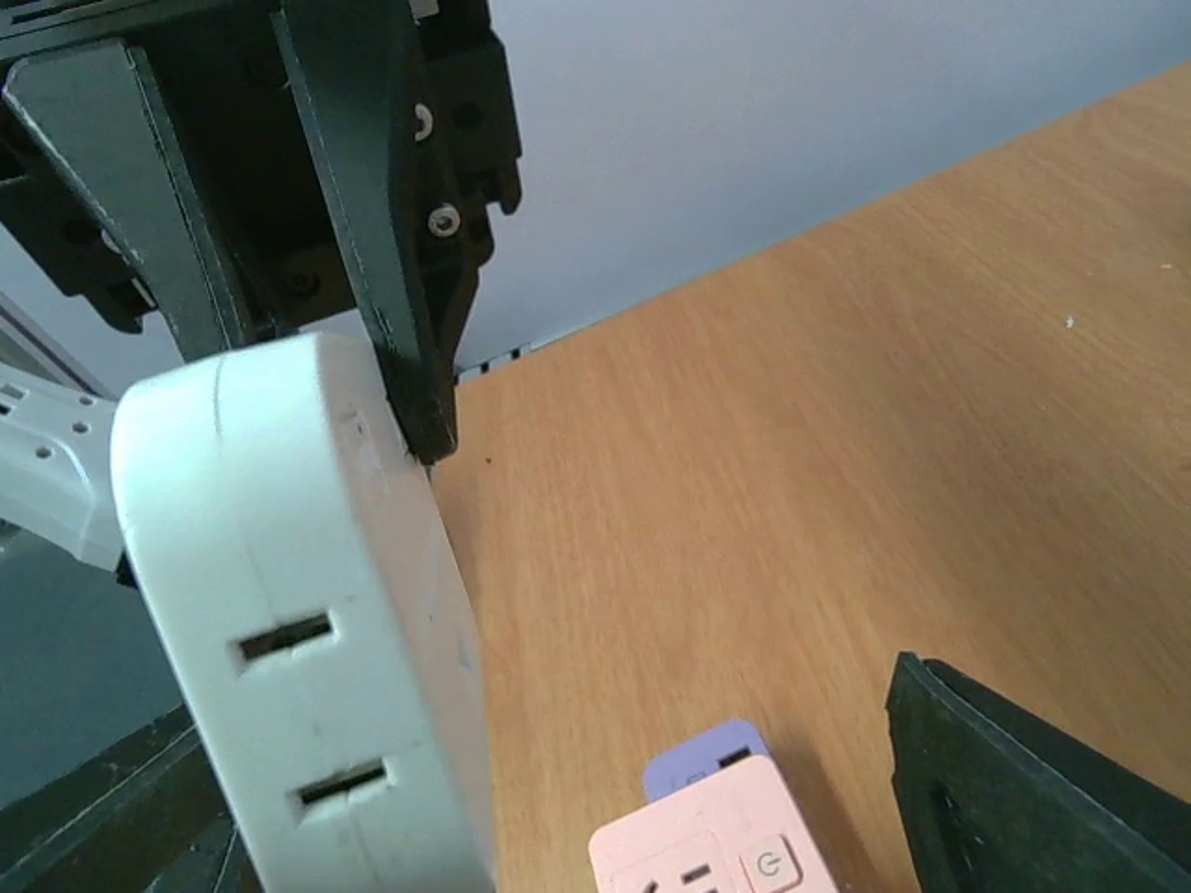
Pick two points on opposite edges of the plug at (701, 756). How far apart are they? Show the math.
Physical size ~ 4.7 cm
Endpoints: (645, 779), (759, 733)
Apparent size = sqrt((759 - 645)**2 + (779 - 733)**2) = 123 px
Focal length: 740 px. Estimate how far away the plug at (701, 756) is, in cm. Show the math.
Distance = focal length * physical size / apparent size = 740 * 4.7 / 123 = 28.3 cm
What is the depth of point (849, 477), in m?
0.376
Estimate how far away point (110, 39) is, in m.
0.114
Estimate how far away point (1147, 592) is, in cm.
27.9
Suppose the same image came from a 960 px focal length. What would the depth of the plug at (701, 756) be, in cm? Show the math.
Distance = focal length * physical size / apparent size = 960 * 4.7 / 123 = 36.7 cm
